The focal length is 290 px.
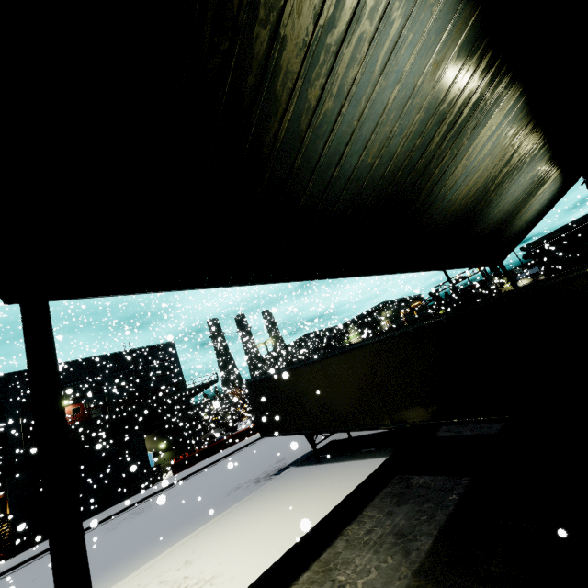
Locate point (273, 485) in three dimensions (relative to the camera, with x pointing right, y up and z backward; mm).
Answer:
(-804, -7447, -11430)

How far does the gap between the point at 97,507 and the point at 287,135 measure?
31.2 meters

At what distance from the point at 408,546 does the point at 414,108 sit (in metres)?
8.52

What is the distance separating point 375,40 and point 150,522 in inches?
802

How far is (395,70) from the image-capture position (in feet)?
14.8

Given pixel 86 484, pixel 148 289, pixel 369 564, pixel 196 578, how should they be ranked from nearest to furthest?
pixel 148 289 → pixel 369 564 → pixel 196 578 → pixel 86 484

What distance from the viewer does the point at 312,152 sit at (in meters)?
4.62

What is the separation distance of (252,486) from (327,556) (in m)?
8.14

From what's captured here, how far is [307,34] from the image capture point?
3457mm

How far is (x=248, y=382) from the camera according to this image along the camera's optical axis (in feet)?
48.7

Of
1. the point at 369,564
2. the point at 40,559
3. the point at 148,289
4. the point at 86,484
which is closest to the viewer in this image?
the point at 148,289

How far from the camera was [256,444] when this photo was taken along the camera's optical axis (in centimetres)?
2692

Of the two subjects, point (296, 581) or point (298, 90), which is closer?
point (298, 90)

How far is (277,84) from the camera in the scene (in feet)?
11.9

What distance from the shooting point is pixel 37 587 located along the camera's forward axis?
12.0 metres

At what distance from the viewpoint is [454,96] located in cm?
571

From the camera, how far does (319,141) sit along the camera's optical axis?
457 cm

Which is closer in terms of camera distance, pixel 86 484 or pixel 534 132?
pixel 534 132

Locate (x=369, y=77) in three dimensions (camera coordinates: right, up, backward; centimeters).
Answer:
(112, 319, -434)

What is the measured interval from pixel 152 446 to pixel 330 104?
39.6 m

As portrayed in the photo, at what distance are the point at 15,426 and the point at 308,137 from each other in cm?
3859

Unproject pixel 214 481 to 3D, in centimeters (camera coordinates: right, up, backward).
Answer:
(-491, -1160, -1816)
